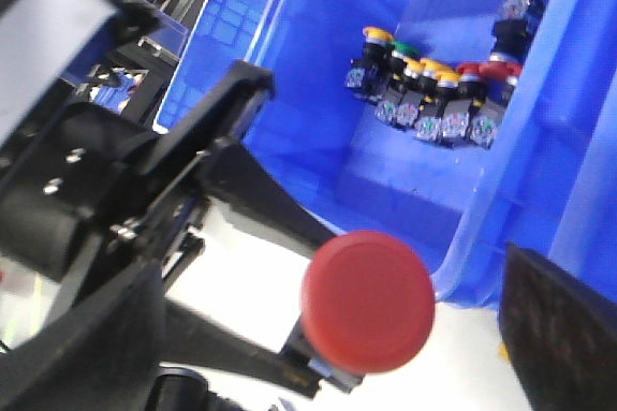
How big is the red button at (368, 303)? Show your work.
Physical size ≈ 3.7 cm
Edge pixels: (368, 231), (368, 372)
Apparent size = 372 − 231 = 141 px
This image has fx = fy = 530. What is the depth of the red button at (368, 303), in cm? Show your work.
Depth = focal length × physical size ÷ apparent size = 530 × 3.7 ÷ 141 = 13.9 cm
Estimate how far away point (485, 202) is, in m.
0.260
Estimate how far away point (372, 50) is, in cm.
63.0
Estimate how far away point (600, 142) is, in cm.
22.3
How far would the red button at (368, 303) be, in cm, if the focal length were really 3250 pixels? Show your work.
Depth = focal length × physical size ÷ apparent size = 3250 × 3.7 ÷ 141 = 85.3 cm
